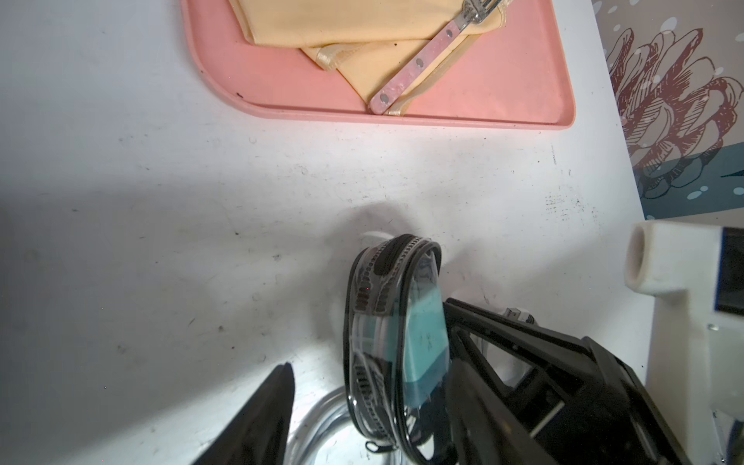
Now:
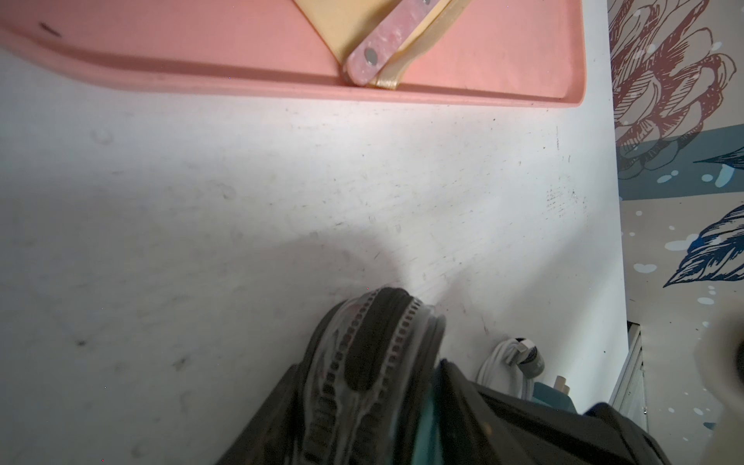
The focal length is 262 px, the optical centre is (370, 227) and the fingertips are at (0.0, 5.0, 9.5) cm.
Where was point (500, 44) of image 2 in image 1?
[486, 86]
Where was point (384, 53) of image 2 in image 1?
[393, 96]
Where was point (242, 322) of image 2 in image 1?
[308, 243]
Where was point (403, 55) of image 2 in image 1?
[406, 97]
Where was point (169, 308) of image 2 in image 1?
[274, 226]
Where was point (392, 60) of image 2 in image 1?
[398, 100]
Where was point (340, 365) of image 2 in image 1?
[372, 267]
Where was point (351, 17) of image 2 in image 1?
[373, 78]
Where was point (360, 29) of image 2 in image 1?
[378, 84]
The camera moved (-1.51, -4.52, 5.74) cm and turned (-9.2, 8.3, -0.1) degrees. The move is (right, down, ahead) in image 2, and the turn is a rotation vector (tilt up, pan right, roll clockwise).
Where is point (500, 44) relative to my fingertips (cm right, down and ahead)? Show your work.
In image 1: (486, 86)
Lens distortion: small
Corrected for the turn = (486, 86) rotated by (9.2, -8.3, 0.1) degrees = (453, 36)
Parallax in x = 453 - 500 = -47 px
Pixels from centre = 453 - 370 = 83 px
Depth = (focal length * move right - pixels from centre * move ahead) / parallax = (262 * (-1.51) - 83 * 5.74) / (-47) = (-395.62 - 476.42) / (-47) = -872.04 / (-47) = 18.6 cm
Right of the camera ~ 9.3 cm
Down from the camera ~ -12.2 cm
From the fingertips = (right, down, depth) - fingertips = (9.3, -12.2, 18.6) - (0.0, 5.0, 9.5) = (9.3, -17.2, 9.1) cm
Between the fingers? no
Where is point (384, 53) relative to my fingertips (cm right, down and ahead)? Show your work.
In image 1: (393, 96)
Lens distortion: small
Corrected for the turn = (393, 96) rotated by (9.2, -8.3, 0.1) degrees = (356, 39)
Parallax in x = 356 - 384 = -28 px
Pixels from centre = 356 - 370 = -14 px
Depth = (focal length * move right - pixels from centre * move ahead) / parallax = (262 * (-1.51) - (-14) * 5.74) / (-28) = (-395.62 - (-80.36)) / (-28) = -315.26 / (-28) = 11.3 cm
Right of the camera ~ 0.6 cm
Down from the camera ~ -7.0 cm
From the fingertips = (right, down, depth) - fingertips = (0.6, -7.0, 11.3) - (0.0, 5.0, 9.5) = (0.6, -12.0, 1.8) cm
Between the fingers? no
